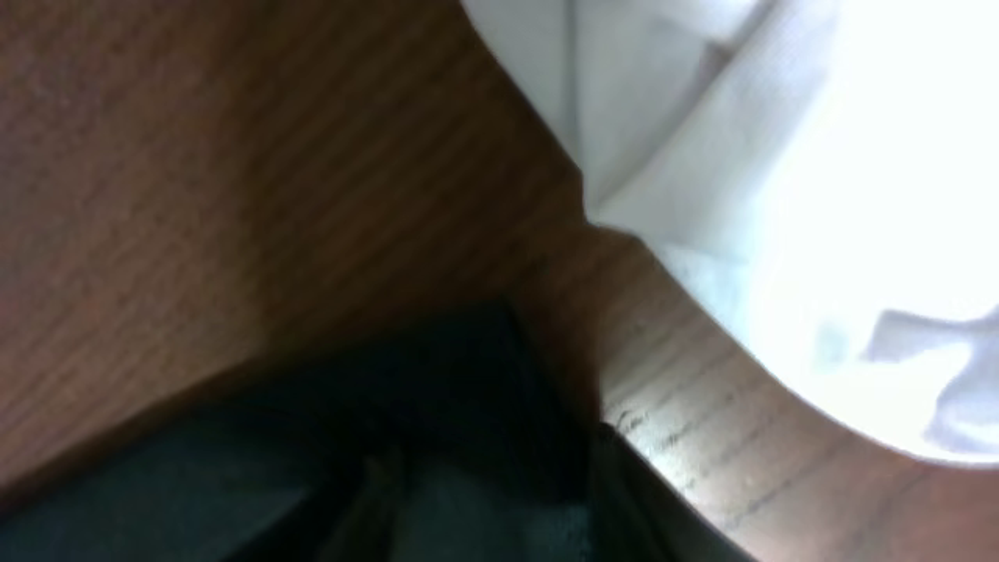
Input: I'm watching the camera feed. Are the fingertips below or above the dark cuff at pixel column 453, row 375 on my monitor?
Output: below
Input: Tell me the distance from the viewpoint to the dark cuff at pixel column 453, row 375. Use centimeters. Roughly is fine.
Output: 9
